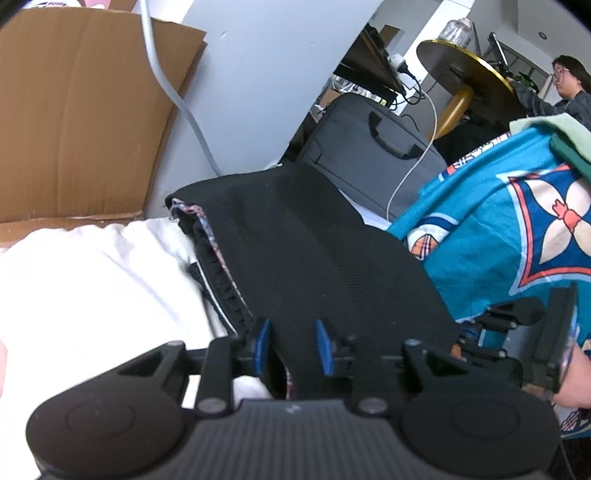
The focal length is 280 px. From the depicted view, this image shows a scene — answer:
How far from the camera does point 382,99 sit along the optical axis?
689 millimetres

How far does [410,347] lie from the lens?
0.090m

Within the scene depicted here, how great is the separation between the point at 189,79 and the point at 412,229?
32.5 centimetres

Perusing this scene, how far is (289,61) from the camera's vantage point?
268 mm

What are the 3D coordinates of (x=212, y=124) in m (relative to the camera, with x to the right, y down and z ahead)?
(-0.090, -0.153, 0.271)

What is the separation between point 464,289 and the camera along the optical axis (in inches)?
11.74

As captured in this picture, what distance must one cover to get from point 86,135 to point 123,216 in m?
0.112

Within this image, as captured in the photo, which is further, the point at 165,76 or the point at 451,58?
the point at 451,58

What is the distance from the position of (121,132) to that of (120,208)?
0.094 m

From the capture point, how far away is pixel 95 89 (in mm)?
152

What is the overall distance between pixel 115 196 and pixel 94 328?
164mm

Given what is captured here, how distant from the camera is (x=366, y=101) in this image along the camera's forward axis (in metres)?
0.651

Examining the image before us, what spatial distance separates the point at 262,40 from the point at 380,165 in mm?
543

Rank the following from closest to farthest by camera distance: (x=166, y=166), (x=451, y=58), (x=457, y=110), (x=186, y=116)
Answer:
(x=186, y=116) < (x=166, y=166) < (x=451, y=58) < (x=457, y=110)

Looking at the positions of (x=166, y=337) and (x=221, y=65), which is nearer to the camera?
(x=166, y=337)

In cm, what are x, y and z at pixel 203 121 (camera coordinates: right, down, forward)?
(-9.7, -15.2, 26.0)

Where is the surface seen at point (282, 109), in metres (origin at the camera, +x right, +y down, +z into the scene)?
(-0.013, -0.201, 0.323)

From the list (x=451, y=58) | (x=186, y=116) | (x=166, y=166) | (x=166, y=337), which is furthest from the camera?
(x=451, y=58)

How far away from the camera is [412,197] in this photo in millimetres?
710

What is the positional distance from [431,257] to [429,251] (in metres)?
0.010

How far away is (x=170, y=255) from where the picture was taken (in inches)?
9.11

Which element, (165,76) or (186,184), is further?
(186,184)

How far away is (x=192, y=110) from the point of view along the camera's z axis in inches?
9.49
